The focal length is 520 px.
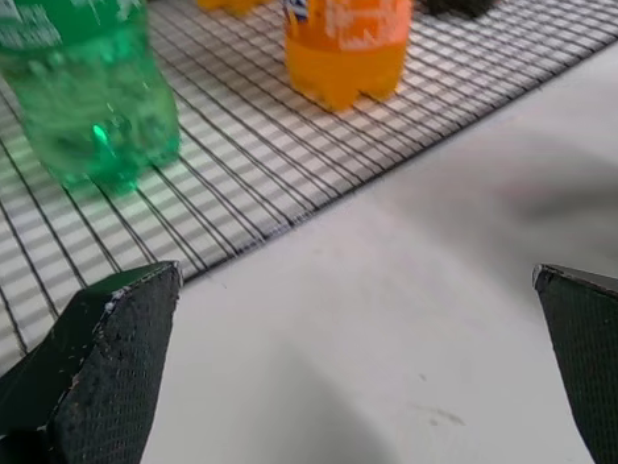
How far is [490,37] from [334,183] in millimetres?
168

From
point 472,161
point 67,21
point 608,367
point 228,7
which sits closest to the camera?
point 608,367

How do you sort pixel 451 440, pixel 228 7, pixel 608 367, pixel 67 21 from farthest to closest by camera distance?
pixel 228 7
pixel 67 21
pixel 451 440
pixel 608 367

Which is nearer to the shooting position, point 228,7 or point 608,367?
point 608,367

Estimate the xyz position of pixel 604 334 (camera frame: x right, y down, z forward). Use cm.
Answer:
(4.6, 1.6, 7.9)

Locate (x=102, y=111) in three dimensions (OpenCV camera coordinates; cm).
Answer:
(-8.0, -4.7, 20.2)

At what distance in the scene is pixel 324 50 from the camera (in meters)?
0.25

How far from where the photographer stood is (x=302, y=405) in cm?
15.1

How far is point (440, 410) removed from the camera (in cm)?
14.7

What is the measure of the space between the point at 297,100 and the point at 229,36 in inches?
3.77

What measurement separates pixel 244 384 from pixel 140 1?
14.5cm

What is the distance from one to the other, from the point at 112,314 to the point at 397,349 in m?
0.11

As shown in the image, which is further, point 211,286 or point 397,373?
point 211,286

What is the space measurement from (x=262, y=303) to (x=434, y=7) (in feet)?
0.83

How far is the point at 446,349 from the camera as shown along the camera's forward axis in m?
0.16

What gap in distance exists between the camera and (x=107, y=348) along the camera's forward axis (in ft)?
0.23

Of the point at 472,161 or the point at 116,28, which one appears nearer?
the point at 116,28

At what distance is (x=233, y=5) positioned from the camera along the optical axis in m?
0.35

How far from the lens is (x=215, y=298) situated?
0.18 metres

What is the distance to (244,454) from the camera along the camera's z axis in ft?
0.46

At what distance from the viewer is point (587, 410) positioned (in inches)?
3.33

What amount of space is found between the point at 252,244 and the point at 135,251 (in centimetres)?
4.7

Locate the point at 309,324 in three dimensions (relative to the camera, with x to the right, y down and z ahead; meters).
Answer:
(0.000, 0.031, 0.172)
